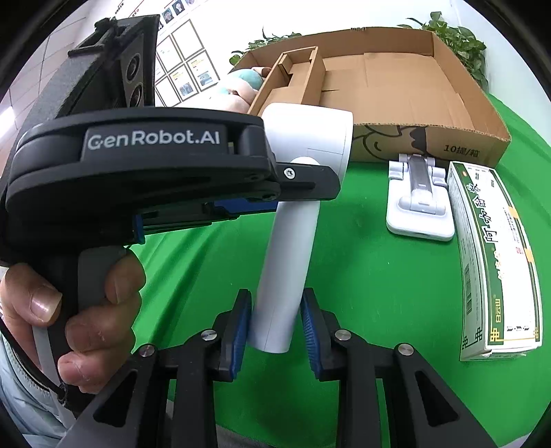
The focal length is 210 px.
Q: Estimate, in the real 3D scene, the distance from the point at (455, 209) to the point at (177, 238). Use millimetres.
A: Roughly 313mm.
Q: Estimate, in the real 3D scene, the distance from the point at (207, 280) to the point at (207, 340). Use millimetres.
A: Roughly 133mm.
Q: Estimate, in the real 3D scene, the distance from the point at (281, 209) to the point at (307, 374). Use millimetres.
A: Roughly 108mm.
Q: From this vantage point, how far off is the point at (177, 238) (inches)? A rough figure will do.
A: 10in from the camera.
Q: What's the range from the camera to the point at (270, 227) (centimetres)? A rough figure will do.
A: Close to 22cm.
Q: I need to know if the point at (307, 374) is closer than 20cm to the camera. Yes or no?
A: yes
